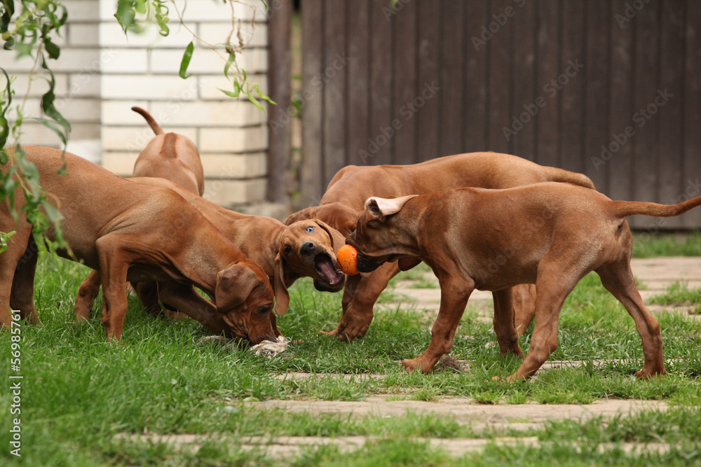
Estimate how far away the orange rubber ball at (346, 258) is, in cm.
920.3
